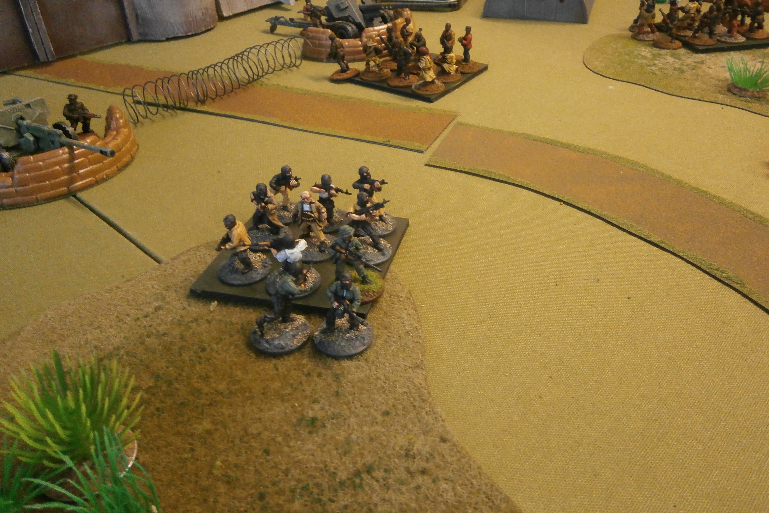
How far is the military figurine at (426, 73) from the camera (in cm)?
48.1
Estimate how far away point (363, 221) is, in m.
0.297
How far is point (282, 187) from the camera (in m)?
0.330
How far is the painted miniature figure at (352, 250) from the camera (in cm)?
28.2
